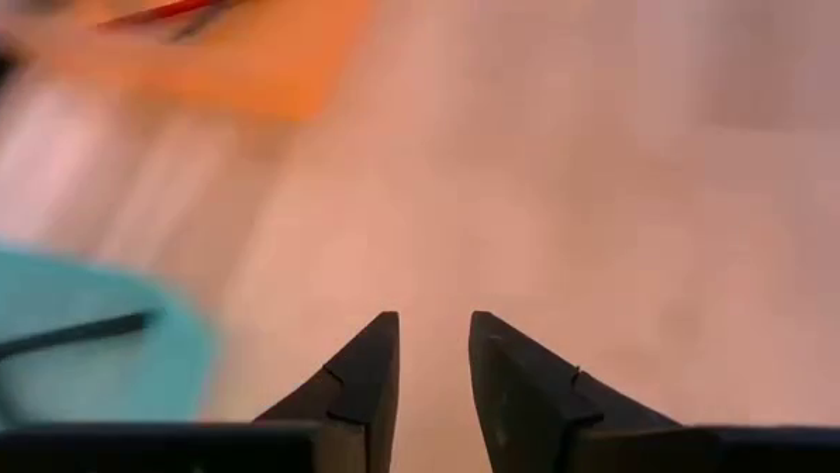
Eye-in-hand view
Where does the orange bin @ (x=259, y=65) sit, left or right, with respect to the gripper?
left

How far ahead of your fingertips is the orange bin, counting only the way the gripper faces? [inches]
9.6 inches

vertical offset, wrist-cam image, gripper line to the orange bin
[inches]
up 2.9 inches

